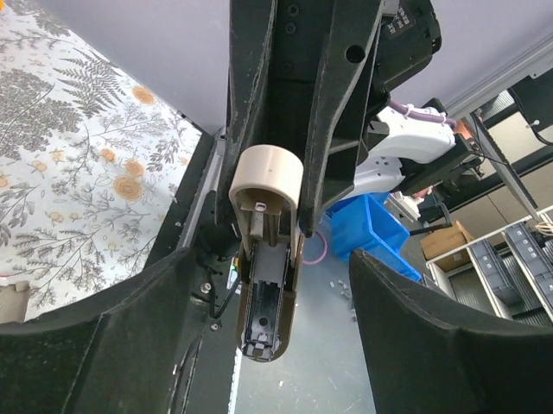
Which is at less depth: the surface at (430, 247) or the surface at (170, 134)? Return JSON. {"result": "surface at (170, 134)"}
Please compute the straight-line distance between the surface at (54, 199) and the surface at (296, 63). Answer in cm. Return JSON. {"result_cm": 34.8}
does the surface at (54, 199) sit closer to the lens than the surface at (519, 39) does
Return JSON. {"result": true}
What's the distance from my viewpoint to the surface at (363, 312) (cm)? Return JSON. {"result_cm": 11.9}
